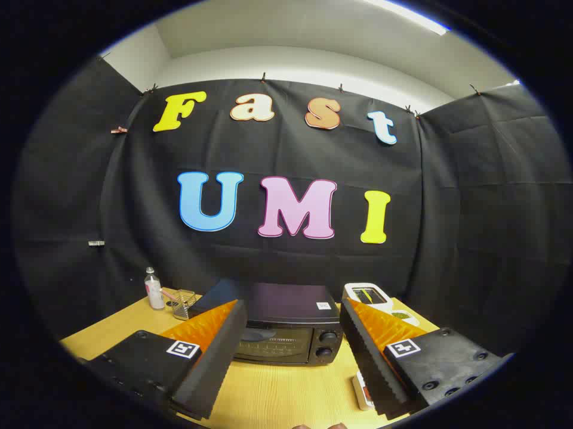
**I want to know how far the surface at column 271, row 157 is from the camera. (in inches) Return JSON.**
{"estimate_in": 35.2}

**how about the surface at column 303, row 281, is it farther than 70 inches from the camera
Return JSON.**
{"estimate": false}

**What distance separates the surface at column 258, row 315 from the camera? (in inches) Return JSON.**
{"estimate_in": 12.9}

**how far is the surface at column 263, row 80 from the surface at column 258, row 315 in real life
(in inches) Return JSON.**
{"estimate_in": 50.8}

**Please report the distance between the lens and the surface at column 185, row 198. (in inches) Return JSON.**
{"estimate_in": 32.7}

